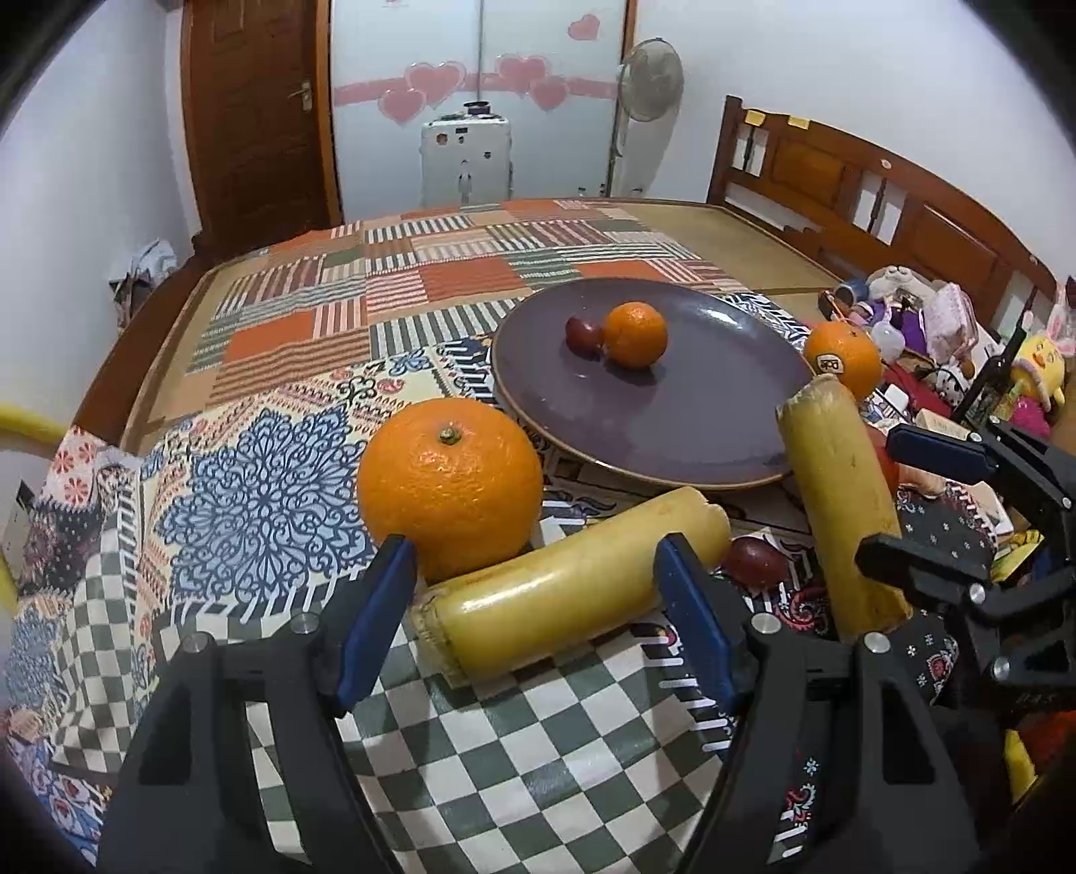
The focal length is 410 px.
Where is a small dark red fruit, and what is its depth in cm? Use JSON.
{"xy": [584, 338], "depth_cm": 23.7}
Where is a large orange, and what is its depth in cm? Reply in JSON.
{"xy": [450, 474], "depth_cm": 12.3}
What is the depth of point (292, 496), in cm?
17.4
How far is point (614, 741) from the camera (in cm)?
10.6
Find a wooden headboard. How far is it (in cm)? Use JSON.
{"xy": [849, 186], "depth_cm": 86.8}
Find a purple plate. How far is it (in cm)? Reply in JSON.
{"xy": [693, 420], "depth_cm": 20.5}
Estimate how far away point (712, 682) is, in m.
0.068
